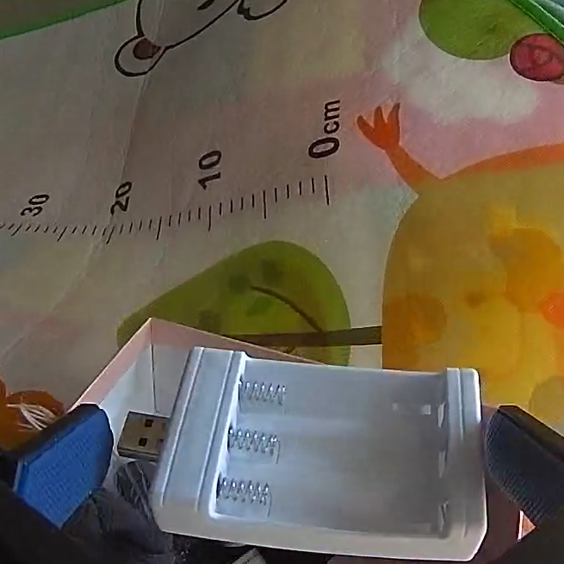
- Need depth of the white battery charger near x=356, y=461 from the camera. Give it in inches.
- Depth: 4.9 inches.
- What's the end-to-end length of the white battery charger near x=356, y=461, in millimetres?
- I'd say 63 millimetres.
